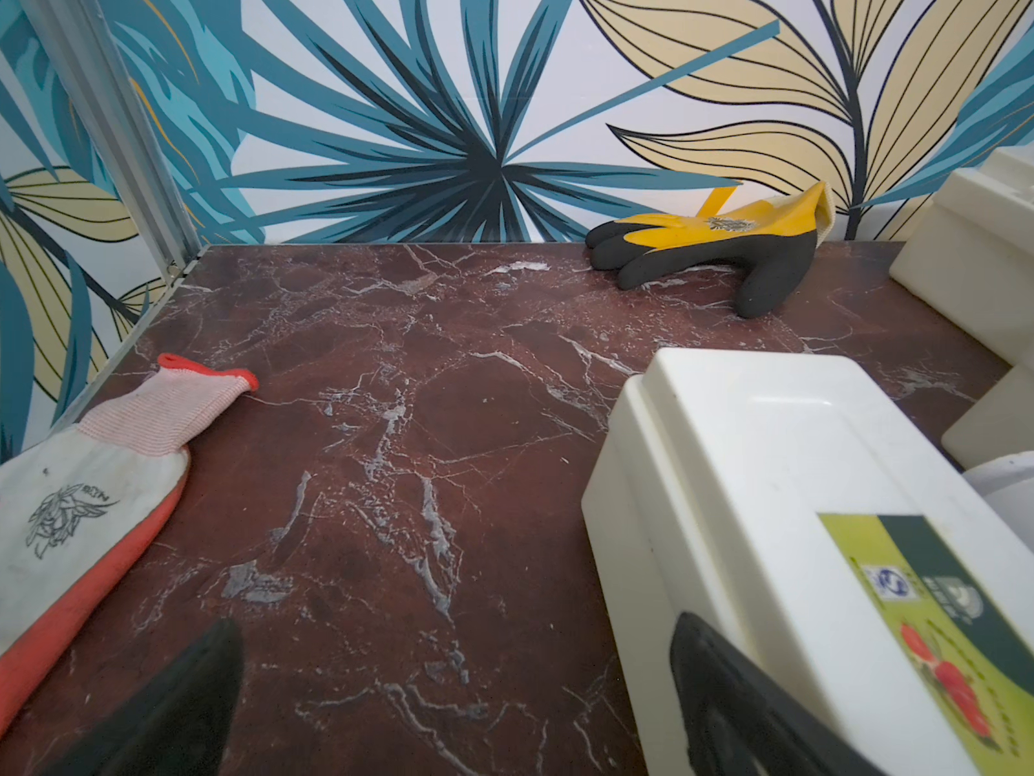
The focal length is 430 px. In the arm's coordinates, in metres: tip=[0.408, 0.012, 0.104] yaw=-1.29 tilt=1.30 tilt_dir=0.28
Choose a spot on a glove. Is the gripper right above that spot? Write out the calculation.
Glove: at (768, 235)
Going straight down, the gripper lands at: (449, 736)
Error right in the picture: about 0.241 m
Error up in the picture: about 0.281 m
Picture right, in the arm's axes = (cos(yaw), sin(yaw)) = (cos(-1.29), sin(-1.29)) = (0.277, -0.961)
Picture up, in the arm's axes = (-sin(yaw), cos(yaw)) = (0.961, 0.277)
Move = error right * picture right + error up * picture up = 0.241 * (0.277, -0.961) + 0.281 * (0.961, 0.277) = (0.337, -0.154) m
New position = tip + move = (0.408, 0.012) + (0.337, -0.154) = (0.745, -0.142) m
Distance to move = sqrt(0.337^2 + (-0.154)^2) = 0.371 m
Lined up (within 0.02 m)? 0.371 >= 0.02, so no
